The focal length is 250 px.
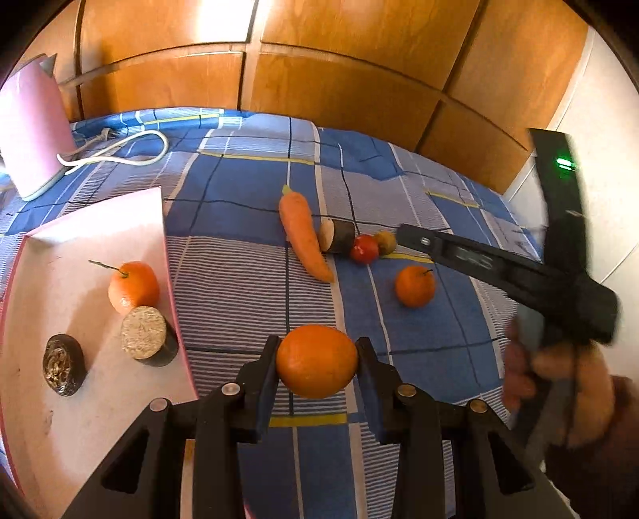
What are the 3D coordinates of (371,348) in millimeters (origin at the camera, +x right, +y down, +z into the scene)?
(25, 32, 108)

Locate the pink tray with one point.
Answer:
(72, 399)

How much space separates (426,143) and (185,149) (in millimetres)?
490

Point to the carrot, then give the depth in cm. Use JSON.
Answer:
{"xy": [306, 240], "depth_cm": 21.3}

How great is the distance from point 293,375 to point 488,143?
68.5 cm

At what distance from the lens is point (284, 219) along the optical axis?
224mm

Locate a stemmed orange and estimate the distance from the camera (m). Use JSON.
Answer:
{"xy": [134, 288], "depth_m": 0.130}

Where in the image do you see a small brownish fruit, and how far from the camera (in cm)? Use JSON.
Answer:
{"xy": [385, 242], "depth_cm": 24.0}

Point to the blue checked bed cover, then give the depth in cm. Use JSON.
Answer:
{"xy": [240, 280], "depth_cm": 19.3}

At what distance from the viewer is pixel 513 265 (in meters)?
0.09

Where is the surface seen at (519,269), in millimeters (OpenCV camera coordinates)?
(94, -4, 86)

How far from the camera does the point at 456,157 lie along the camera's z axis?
0.49 meters

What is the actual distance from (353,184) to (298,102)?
0.22 m

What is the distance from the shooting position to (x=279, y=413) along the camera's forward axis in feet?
0.46

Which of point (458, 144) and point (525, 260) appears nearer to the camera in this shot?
point (525, 260)

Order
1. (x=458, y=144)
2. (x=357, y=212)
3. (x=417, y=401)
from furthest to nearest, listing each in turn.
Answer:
(x=458, y=144) > (x=357, y=212) > (x=417, y=401)

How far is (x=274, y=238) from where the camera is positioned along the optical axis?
230 millimetres

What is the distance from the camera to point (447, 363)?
18.9 cm

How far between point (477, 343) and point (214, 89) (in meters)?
0.55

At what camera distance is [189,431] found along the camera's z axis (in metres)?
0.06

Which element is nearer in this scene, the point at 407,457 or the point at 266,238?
the point at 407,457

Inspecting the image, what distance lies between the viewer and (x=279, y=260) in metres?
0.21

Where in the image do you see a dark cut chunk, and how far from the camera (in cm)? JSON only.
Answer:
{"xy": [338, 240], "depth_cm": 21.7}
